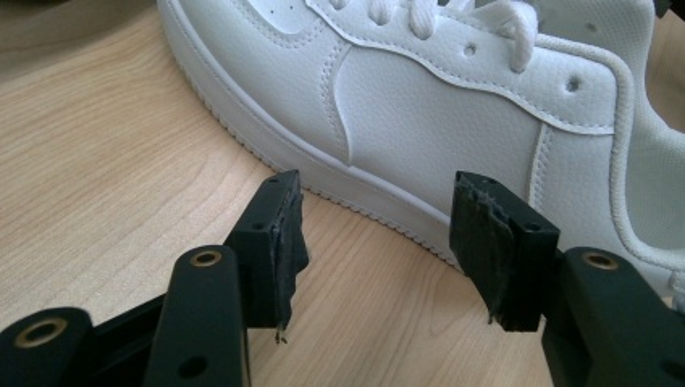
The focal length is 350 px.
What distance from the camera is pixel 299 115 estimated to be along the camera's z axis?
0.139 m

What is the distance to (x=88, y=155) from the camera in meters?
0.143

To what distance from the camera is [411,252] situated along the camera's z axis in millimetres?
174

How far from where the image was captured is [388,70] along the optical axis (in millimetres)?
125

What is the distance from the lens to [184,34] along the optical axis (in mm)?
146

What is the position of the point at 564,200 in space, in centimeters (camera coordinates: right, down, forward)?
(7.3, 0.2, 11.5)

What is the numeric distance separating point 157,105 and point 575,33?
0.177 metres

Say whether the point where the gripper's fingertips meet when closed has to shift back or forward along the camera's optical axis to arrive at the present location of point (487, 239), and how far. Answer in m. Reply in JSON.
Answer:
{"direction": "back", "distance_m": 0.025}

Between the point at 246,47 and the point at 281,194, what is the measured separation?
0.074 m

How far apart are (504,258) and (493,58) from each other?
6.7cm

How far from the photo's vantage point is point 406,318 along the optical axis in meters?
0.160

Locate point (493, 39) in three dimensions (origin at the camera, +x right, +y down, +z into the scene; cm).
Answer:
(4.8, -4.9, 11.1)

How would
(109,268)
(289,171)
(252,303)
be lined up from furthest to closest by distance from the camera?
(109,268), (289,171), (252,303)

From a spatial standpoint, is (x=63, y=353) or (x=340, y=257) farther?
(x=340, y=257)

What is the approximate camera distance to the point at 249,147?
6.47 inches

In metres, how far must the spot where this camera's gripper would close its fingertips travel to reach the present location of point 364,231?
0.061

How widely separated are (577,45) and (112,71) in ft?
0.604

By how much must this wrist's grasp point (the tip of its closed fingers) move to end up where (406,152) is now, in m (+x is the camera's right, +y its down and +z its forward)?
(0.015, -0.018, 0.023)

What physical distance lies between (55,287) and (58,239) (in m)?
0.018

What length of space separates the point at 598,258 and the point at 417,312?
0.104m

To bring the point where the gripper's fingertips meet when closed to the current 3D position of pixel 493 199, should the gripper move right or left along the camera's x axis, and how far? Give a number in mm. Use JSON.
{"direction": "right", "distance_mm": 27}

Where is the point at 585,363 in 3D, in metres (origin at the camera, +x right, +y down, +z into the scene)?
(0.044, 0.031, 0.063)

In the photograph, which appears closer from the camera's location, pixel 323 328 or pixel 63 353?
pixel 63 353

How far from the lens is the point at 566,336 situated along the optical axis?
6.9 centimetres

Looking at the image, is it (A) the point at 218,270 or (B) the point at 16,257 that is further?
(B) the point at 16,257

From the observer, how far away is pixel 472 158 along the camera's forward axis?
124mm

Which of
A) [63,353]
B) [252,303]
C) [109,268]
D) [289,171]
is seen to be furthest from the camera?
[109,268]
